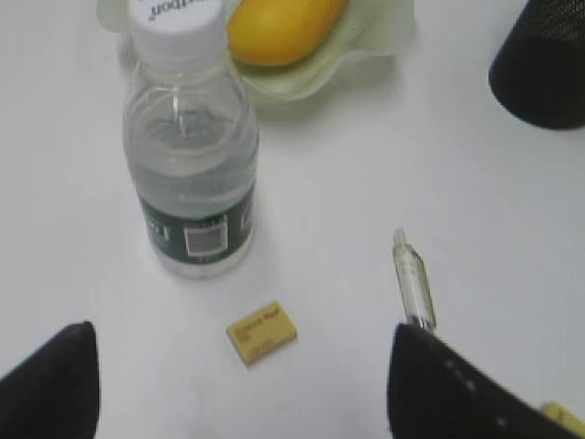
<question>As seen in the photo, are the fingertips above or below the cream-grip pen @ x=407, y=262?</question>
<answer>below</answer>
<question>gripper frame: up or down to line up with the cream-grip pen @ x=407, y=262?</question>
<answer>down</answer>
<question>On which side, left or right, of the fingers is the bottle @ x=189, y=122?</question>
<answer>left</answer>
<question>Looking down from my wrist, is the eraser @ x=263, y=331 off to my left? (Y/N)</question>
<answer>N</answer>
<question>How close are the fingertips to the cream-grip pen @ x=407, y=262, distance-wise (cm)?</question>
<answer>21.1 centimeters</answer>
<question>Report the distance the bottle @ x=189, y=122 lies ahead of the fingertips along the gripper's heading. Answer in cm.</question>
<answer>10.9 centimeters</answer>
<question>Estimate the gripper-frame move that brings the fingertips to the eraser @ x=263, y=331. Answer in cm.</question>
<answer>1.5 centimeters right, 8.7 centimeters down, 14.6 centimeters forward</answer>
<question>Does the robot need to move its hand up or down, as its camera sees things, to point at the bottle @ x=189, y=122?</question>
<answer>up</answer>
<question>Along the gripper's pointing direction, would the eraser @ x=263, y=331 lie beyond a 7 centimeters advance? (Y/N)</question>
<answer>Y</answer>
